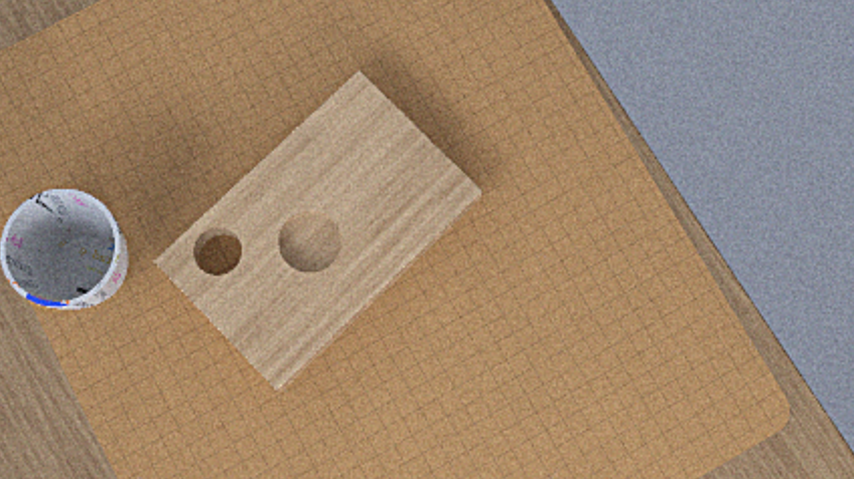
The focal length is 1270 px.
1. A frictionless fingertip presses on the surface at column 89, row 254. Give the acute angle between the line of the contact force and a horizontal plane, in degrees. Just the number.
90
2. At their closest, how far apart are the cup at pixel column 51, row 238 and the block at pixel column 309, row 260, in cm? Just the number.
1.6
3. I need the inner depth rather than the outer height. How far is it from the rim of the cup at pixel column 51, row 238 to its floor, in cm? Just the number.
7.6
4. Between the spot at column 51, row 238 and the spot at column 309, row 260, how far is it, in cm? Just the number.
16.9
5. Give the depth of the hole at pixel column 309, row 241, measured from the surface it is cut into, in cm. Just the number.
1.1
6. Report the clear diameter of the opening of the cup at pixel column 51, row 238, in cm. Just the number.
6.7
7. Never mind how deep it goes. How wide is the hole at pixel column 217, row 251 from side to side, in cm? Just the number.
3.2
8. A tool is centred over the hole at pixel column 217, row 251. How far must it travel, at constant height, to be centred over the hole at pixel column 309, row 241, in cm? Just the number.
6.0
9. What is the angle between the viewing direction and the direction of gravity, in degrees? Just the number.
10
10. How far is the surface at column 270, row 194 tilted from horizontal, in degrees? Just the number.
0
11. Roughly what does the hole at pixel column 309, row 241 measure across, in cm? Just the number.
4.2
